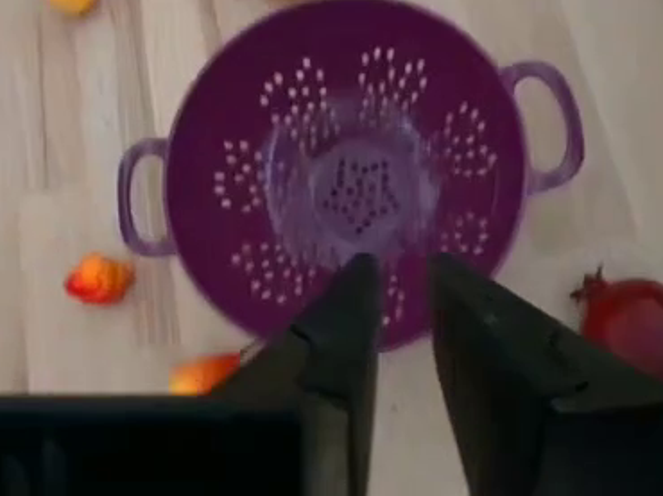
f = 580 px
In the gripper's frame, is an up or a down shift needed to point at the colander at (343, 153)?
Down.
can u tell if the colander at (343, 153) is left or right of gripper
Left.
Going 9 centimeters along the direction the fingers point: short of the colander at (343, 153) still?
Yes.
